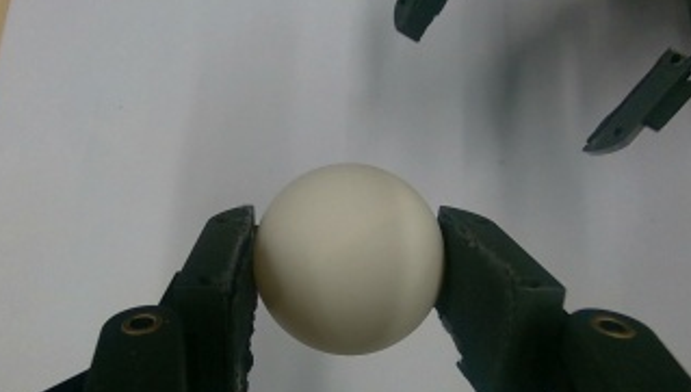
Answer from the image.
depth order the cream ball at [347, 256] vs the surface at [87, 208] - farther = surface at [87, 208]
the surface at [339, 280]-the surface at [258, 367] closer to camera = surface at [339, 280]
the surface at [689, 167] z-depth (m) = 0.258
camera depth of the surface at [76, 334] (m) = 0.298
